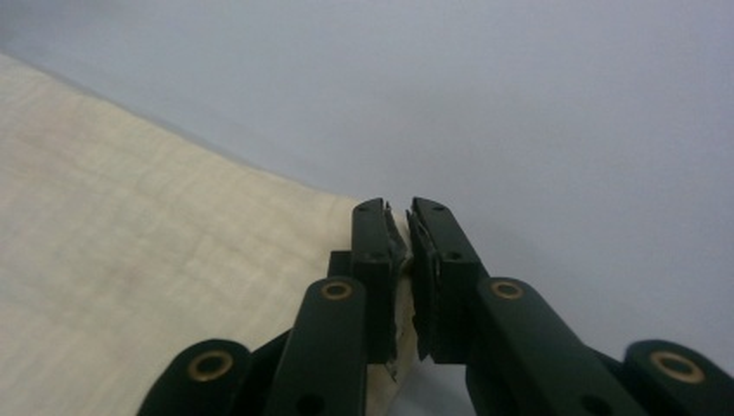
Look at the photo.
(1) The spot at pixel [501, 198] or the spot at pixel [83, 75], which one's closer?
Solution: the spot at pixel [501, 198]
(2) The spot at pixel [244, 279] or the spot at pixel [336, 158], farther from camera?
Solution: the spot at pixel [336, 158]
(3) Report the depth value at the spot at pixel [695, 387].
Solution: 0.050 m
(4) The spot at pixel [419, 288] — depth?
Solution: 0.085 m
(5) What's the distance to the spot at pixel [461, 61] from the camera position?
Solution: 0.161 m
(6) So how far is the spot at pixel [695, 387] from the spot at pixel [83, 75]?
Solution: 0.243 m
